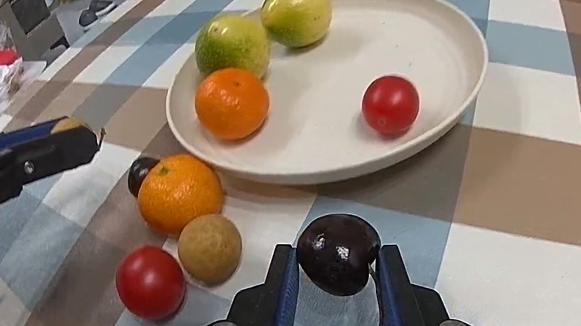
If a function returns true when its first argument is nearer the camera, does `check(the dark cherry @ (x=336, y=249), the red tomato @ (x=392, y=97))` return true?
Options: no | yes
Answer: yes
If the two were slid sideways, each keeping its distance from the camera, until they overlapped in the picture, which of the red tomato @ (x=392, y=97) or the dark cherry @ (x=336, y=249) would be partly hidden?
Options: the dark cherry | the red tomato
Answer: the red tomato
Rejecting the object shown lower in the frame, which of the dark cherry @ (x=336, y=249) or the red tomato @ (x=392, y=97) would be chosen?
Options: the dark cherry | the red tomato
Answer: the red tomato
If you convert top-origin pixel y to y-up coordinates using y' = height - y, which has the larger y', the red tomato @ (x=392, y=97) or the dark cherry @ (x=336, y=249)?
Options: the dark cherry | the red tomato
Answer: the red tomato
